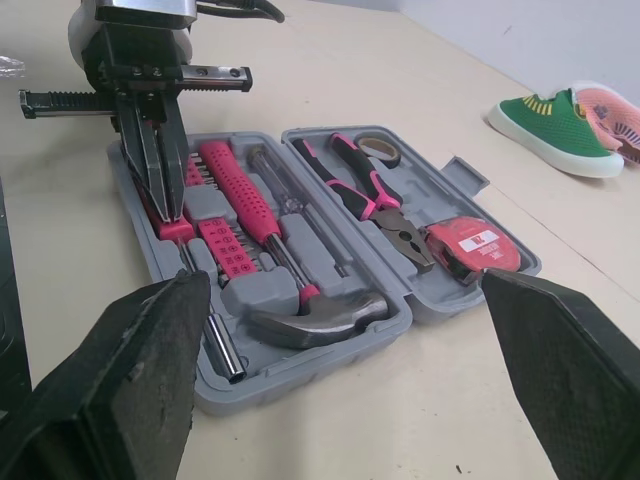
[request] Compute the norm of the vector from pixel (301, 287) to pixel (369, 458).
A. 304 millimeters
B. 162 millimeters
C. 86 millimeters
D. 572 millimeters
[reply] C.
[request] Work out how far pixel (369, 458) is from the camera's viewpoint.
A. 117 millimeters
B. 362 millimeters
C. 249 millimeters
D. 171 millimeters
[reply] D.
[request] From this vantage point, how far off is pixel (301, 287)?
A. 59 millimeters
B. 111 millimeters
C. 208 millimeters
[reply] C.
